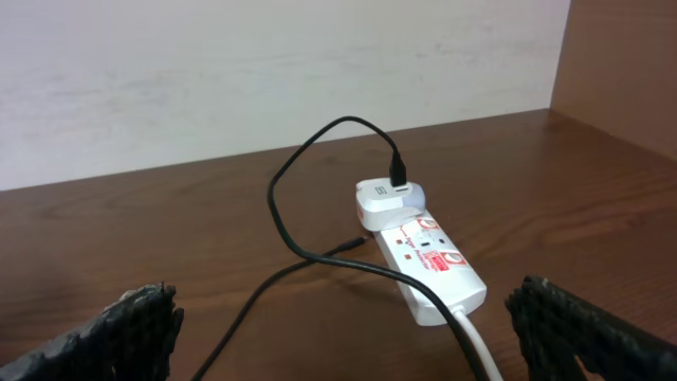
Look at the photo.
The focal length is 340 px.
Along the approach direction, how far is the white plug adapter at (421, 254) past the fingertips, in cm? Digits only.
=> 17.8
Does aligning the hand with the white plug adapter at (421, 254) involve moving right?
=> yes
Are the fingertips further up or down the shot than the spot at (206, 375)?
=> up
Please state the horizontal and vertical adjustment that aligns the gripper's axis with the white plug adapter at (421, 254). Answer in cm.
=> right: 7.4; down: 10.6
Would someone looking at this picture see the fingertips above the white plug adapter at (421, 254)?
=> no
